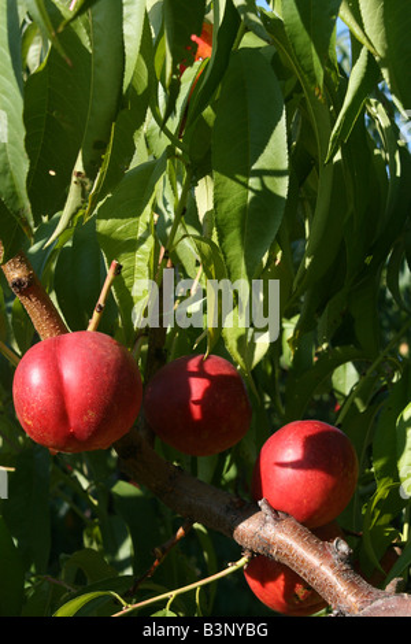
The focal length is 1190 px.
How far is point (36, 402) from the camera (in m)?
0.651
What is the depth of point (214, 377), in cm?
71.4
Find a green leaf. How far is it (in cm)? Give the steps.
Pixel: (248, 162)
Endpoints: (248, 280), (251, 50)
Size in pixels = √((251 − 248)² + (280 − 50)²) = 230 px
Physical size ≈ 12.5 cm
Distance = focal length × physical size / size in pixels = 1190 × 12.5 / 230 = 64.7 cm
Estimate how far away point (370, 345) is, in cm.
85.9
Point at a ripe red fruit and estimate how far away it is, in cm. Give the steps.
Pixel: (77, 392)
Endpoints: (14, 402), (140, 381)
Size in pixels = √((140 − 14)² + (402 − 381)²) = 128 px
Physical size ≈ 7.0 cm
Distance = focal length × physical size / size in pixels = 1190 × 7.0 / 128 = 65.1 cm
